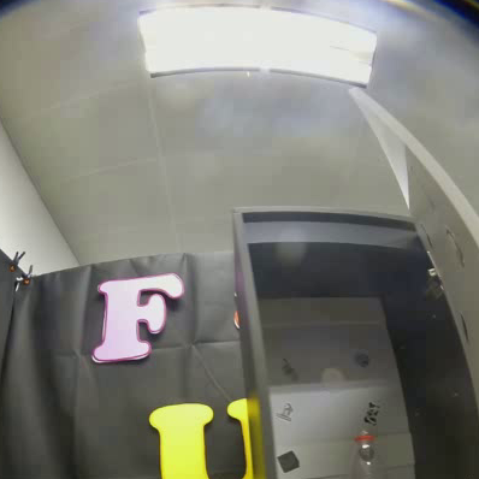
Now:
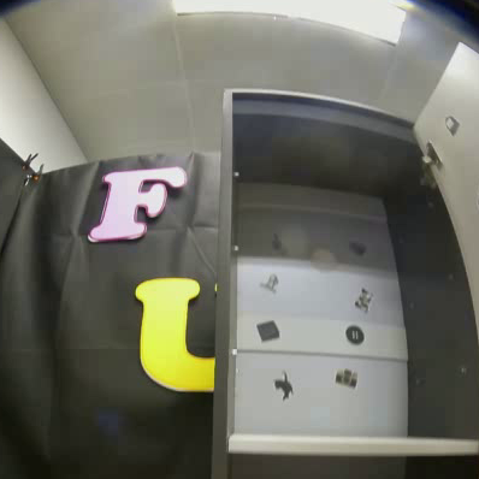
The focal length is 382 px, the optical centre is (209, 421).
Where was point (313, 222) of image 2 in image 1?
[321, 342]
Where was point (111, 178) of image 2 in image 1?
[106, 288]
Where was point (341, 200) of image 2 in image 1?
[343, 313]
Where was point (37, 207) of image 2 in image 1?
[33, 318]
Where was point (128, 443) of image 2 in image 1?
out of view
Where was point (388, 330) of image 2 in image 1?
[396, 443]
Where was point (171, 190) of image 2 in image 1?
[170, 301]
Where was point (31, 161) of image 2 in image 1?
[19, 261]
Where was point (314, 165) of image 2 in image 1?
[320, 284]
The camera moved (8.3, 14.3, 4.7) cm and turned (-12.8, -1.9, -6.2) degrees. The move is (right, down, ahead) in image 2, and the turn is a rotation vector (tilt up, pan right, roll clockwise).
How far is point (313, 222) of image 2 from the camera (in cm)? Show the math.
In image 1: (321, 342)
Lens distortion: too large to triangulate
Depth by eye: about 70.1 cm
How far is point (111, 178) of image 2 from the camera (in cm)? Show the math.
In image 1: (106, 288)
Lens distortion: too large to triangulate
Depth by eye: about 104.7 cm
